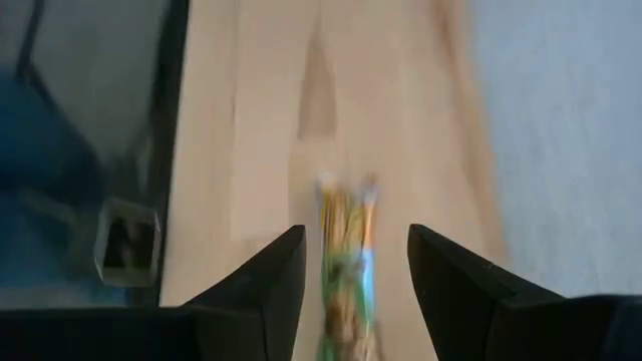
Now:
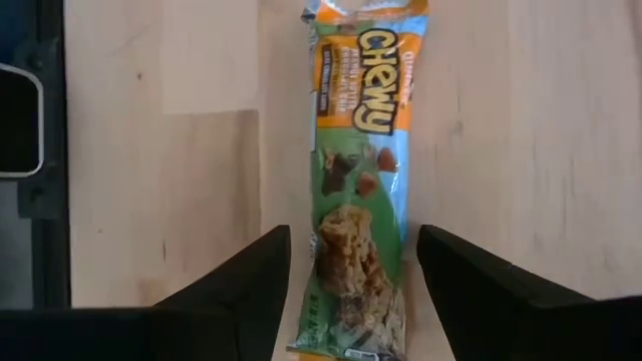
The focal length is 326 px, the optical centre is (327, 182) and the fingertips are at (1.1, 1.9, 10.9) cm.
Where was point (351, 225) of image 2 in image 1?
[344, 299]
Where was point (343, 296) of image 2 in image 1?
[340, 342]
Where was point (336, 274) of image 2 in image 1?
[336, 330]
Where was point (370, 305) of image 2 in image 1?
[356, 346]
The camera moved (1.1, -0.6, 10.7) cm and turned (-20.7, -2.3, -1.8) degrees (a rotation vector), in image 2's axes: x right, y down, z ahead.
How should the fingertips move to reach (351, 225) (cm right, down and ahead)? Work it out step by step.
Match in image 1: (344, 299)
Lens distortion: too large to triangulate
Depth by eye ~ 9.6 cm
Right of the camera = (x - centre x) * depth / focal length = (351 - 327) * 9.6 / 326 = 0.7 cm
Down from the camera = (y - centre y) * depth / focal length = (225 - 182) * 9.6 / 326 = 1.3 cm
From the fingertips = (right, down, depth) - fingertips = (0.7, 1.3, 9.6) - (1.1, 1.9, 10.9) = (-0.4, -0.6, -1.3) cm
Between the fingers? maybe
